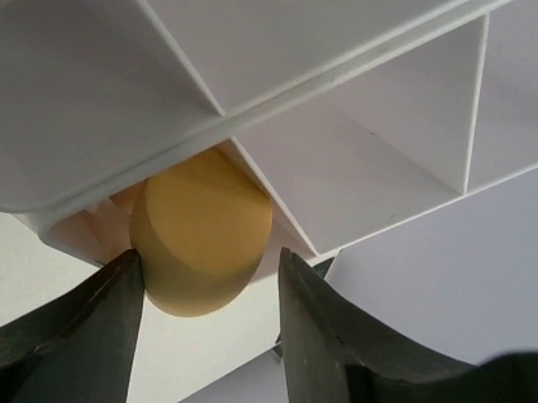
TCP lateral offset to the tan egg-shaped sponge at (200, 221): 0.2 cm left
